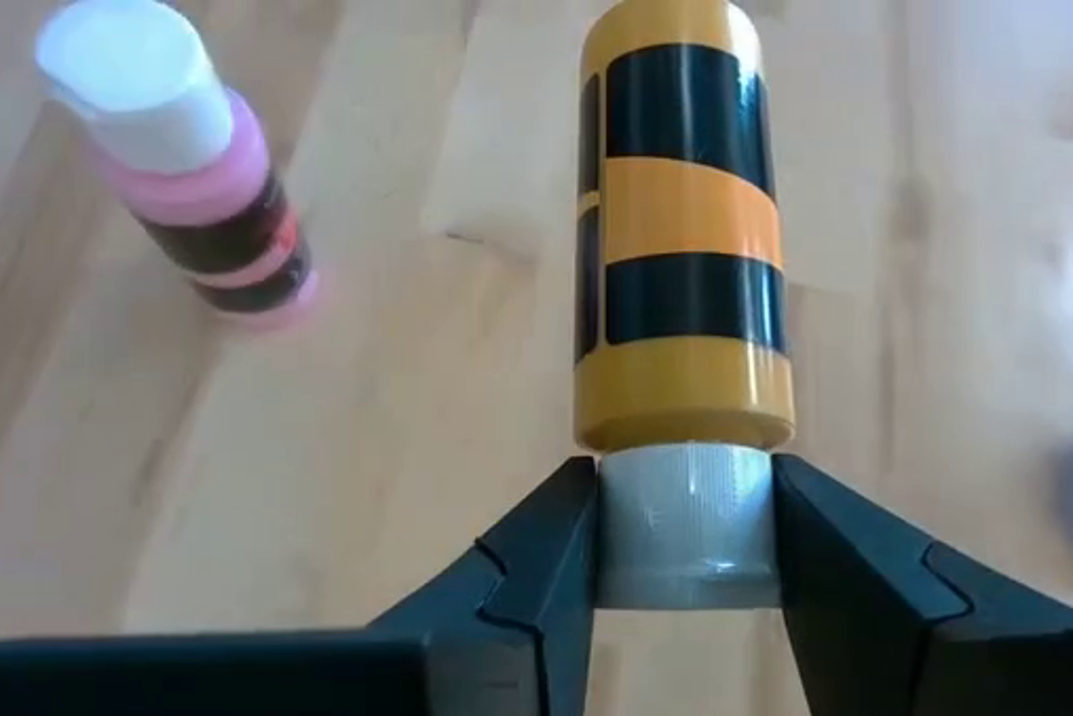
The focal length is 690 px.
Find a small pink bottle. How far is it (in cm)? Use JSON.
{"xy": [121, 55], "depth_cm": 12.3}
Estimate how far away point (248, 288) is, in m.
0.185
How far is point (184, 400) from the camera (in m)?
0.198
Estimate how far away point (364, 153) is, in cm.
23.6
